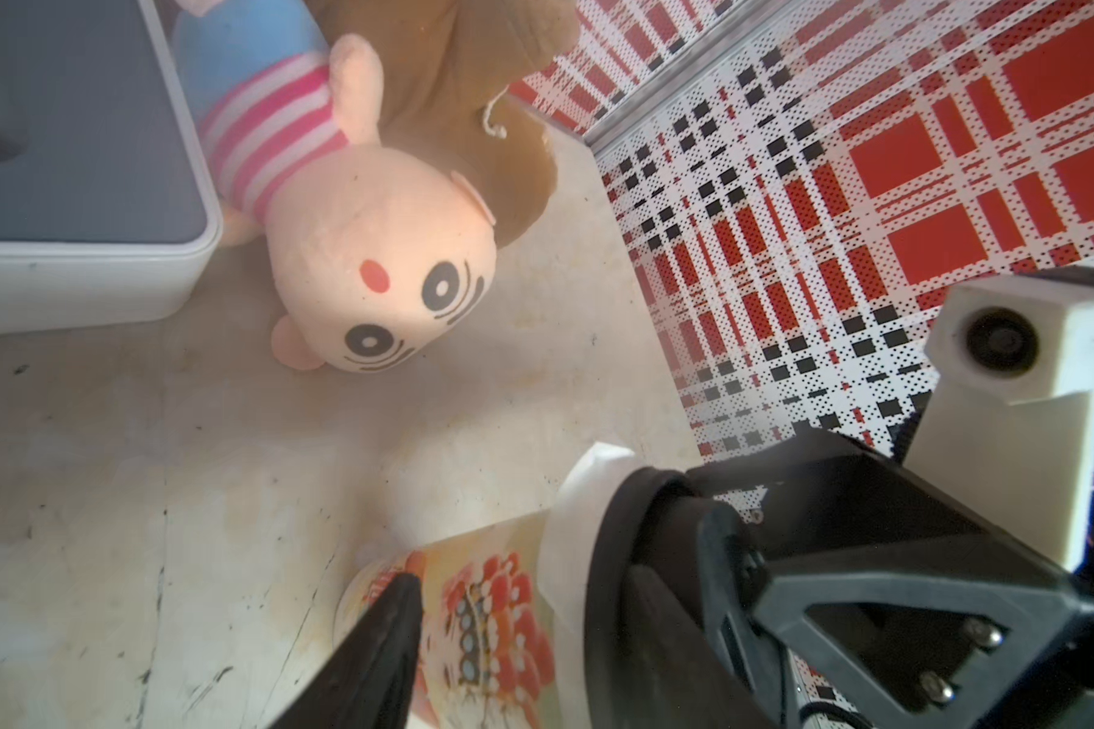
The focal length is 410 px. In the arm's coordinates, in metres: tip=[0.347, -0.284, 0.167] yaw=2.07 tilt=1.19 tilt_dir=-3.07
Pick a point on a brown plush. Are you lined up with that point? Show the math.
Brown plush: at (455, 47)
Spot straight below the gripper: (277, 608)
Error right in the image ~ -0.021 m (measured parallel to the ground, though from here the point appears right of the landing spot)
Error up in the image ~ 0.253 m
Image right, in the arm's axes = (cos(yaw), sin(yaw)) = (cos(2.07), sin(2.07)) = (-0.479, 0.878)
Image up, in the arm's axes = (-sin(yaw), cos(yaw)) = (-0.878, -0.479)
Move = error right * image right + error up * image up = -0.021 * (-0.479, 0.878) + 0.253 * (-0.878, -0.479) = (-0.212, -0.140) m
Goal = tip + move = (0.347, -0.284) + (-0.212, -0.140) = (0.135, -0.424) m
Distance to move = sqrt((-0.212)**2 + (-0.140)**2) = 0.254 m
Lined up (within 0.02 m)? 0.254 >= 0.02, so no
